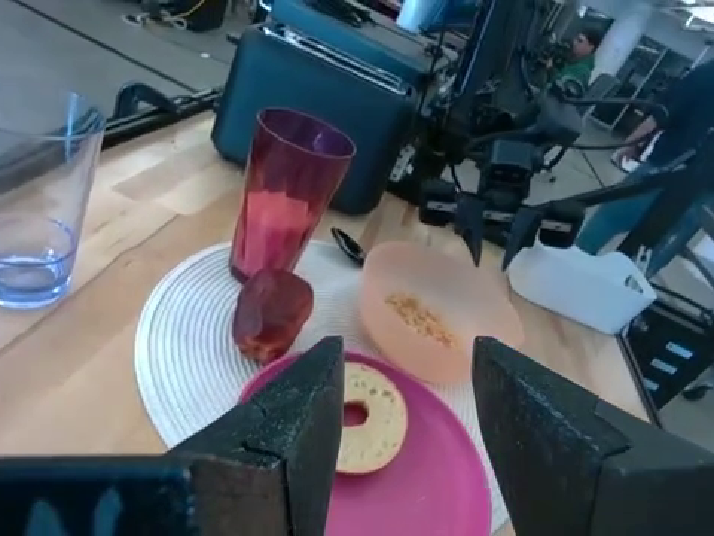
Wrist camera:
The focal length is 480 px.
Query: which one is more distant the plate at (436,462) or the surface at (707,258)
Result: The surface at (707,258).
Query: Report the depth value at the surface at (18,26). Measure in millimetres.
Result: About 2845 millimetres.
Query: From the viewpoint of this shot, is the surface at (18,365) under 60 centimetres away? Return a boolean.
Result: True
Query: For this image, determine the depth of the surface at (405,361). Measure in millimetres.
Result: About 457 millimetres.
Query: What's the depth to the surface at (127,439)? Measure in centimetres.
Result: About 31.4 centimetres.
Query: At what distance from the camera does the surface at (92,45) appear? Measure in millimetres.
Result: About 3036 millimetres.
